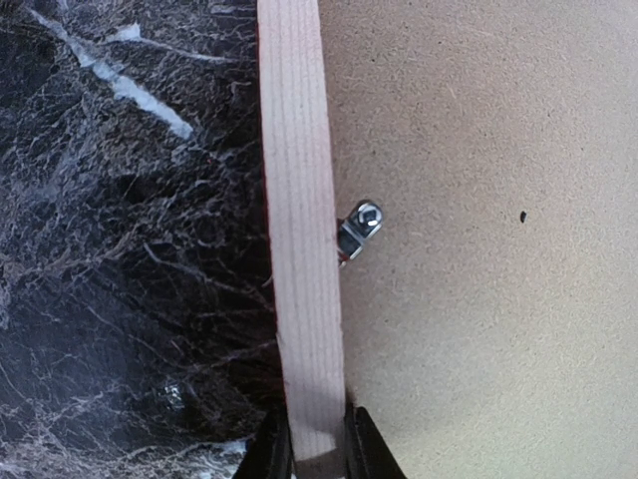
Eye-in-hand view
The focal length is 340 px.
### Range to point (x=352, y=400) in inches?
about 3.9 in

### Estimate how far from the lens point (x=166, y=33) is. I need it in inches.
about 3.3 in

### Quick one: depth of point (x=134, y=252) in inches?
about 3.5 in

### What is the distance between point (x=37, y=144) and point (x=352, y=400), measured point to point in inches?
about 5.0 in

### Find the depth of point (x=496, y=207). I need it in inches.
about 3.8 in

